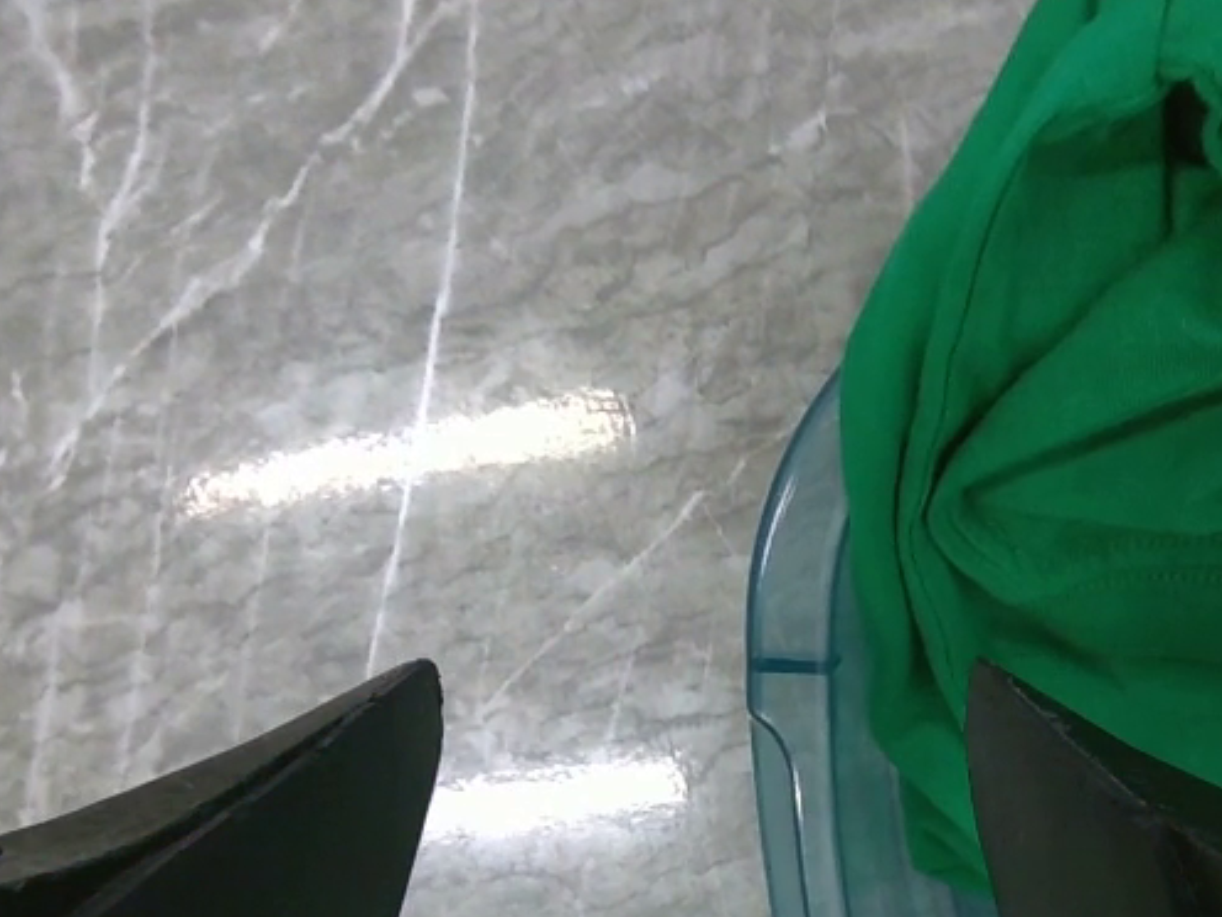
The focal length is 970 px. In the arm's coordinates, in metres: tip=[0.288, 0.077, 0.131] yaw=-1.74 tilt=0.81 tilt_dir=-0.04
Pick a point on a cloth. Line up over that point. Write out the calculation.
Cloth: pixel (1169, 378)
Spot straight below the gripper: (733, 650)
Gap right in the picture: about 0.073 m
Gap up in the picture: about 0.048 m
Picture right, in the arm's axes = (cos(yaw), sin(yaw)) = (cos(-1.74), sin(-1.74)) = (-0.168, -0.986)
Picture up, in the arm's axes = (-sin(yaw), cos(yaw)) = (0.986, -0.168)
Move = gap right * picture right + gap up * picture up = 0.073 * (-0.168, -0.986) + 0.048 * (0.986, -0.168) = (0.035, -0.080) m
Goal = tip + move = (0.288, 0.077) + (0.035, -0.080) = (0.323, -0.003) m
Distance to move = sqrt(0.035^2 + (-0.080)^2) = 0.087 m
Lined up before the move (within 0.02 m)? 0.087 >= 0.02, so no
